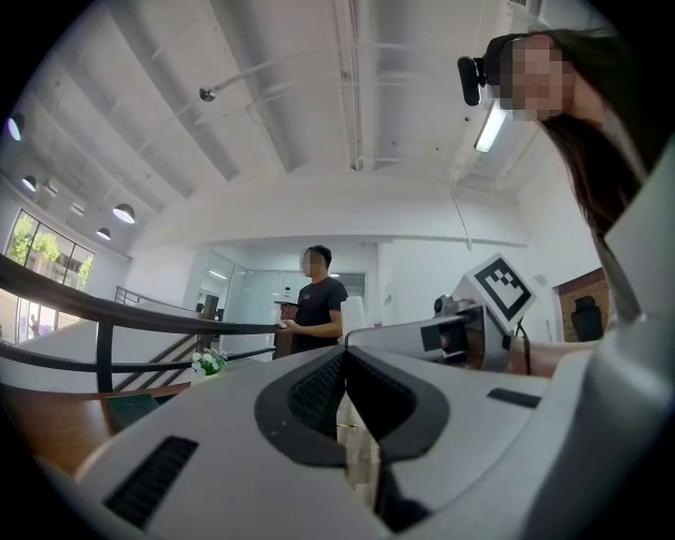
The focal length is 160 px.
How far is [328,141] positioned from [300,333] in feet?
8.50

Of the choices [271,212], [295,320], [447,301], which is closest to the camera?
[447,301]

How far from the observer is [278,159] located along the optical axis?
218.5 cm

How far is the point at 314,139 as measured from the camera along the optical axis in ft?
6.60

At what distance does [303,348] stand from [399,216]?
6.119 ft

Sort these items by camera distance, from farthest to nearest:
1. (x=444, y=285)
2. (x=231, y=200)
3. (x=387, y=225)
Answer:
(x=231, y=200), (x=387, y=225), (x=444, y=285)

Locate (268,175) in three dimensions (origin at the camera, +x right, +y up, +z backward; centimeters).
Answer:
(-132.7, 177.3, -257.1)

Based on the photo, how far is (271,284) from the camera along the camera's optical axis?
369.2 cm

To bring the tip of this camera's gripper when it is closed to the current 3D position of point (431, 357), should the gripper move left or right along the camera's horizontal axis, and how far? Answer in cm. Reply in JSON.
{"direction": "right", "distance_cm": 6.5}

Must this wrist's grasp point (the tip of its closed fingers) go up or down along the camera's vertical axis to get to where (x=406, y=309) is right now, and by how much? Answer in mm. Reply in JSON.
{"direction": "down", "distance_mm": 374}

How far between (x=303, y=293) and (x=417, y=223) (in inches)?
65.75

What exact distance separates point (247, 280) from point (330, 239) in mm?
2918

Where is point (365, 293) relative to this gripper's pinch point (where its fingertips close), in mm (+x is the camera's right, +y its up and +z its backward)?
(545, -447, -3252)

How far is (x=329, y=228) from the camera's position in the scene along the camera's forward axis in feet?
6.55

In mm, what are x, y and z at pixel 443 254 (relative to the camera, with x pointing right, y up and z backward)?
(1294, 197, -1779)

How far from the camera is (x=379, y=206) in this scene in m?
2.04

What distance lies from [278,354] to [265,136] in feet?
9.34

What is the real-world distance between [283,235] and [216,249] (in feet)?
7.08

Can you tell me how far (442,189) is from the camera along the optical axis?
206.0cm

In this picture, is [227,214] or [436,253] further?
[227,214]

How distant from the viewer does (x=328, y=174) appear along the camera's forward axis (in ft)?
7.76

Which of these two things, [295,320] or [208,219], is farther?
[208,219]

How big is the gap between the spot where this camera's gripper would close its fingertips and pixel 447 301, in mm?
133

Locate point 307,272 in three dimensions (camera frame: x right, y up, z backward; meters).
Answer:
(-0.239, -0.016, -1.165)

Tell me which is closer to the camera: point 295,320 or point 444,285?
point 295,320

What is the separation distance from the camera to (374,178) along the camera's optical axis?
223.3 cm

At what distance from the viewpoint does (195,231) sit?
7.772 ft
